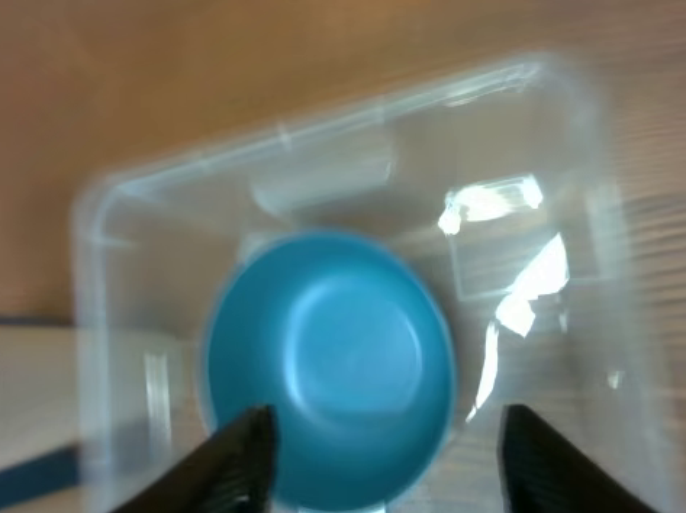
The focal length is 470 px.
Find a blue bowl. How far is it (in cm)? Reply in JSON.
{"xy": [331, 342], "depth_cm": 33.8}
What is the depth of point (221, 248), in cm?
36.2
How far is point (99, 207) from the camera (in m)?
0.278
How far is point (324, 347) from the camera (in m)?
0.339
